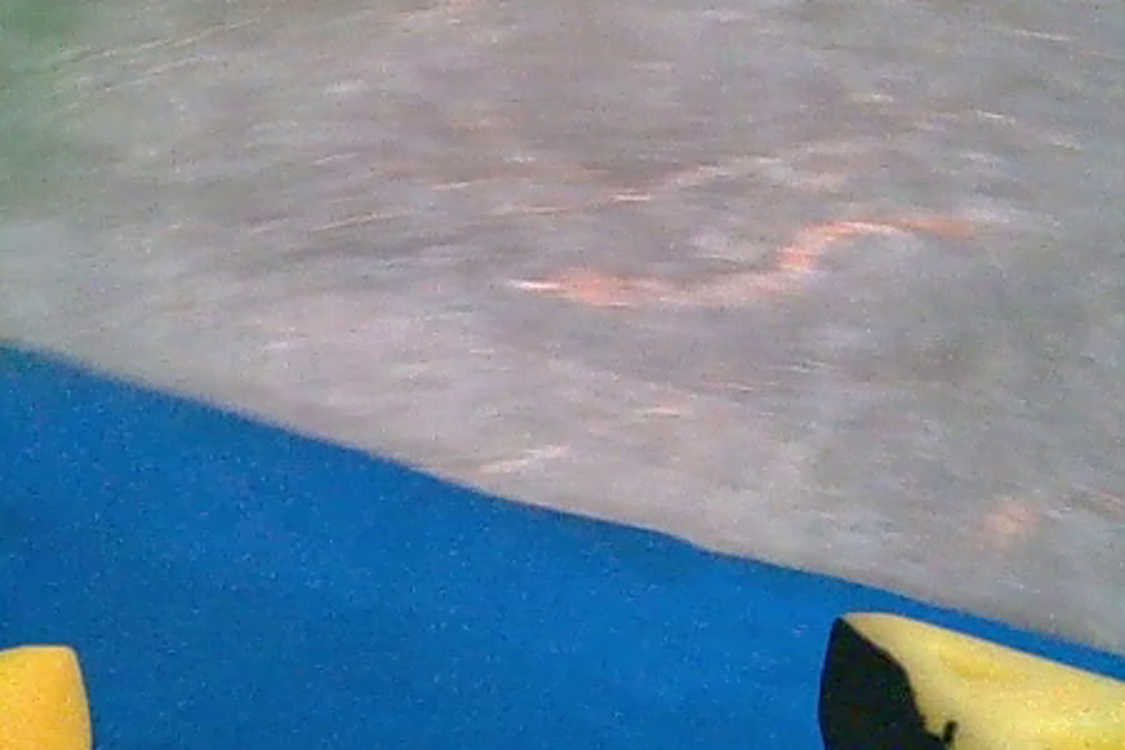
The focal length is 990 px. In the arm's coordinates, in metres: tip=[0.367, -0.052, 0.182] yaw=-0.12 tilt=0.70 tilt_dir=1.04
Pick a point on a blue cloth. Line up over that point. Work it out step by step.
Blue cloth: pixel (376, 678)
Going straight down, the gripper lands at: (247, 556)
Offset right in the image ≈ 0.034 m
Offset up in the image ≈ -0.032 m
Image right, in the arm's axes = (cos(yaw), sin(yaw)) = (cos(-0.12), sin(-0.12)) = (0.993, -0.120)
Image up, in the arm's axes = (-sin(yaw), cos(yaw)) = (0.120, 0.993)
Move = offset right × image right + offset up × image up = 0.034 × (0.993, -0.120) + (-0.032) × (0.120, 0.993) = (0.030, -0.036) m
New position = tip + move = (0.367, -0.052) + (0.030, -0.036) = (0.397, -0.088) m
Distance to move = √(0.030² + (-0.036)²) = 0.047 m
Lined up already (within 0.02 m)? 0.047 ≥ 0.02, so no
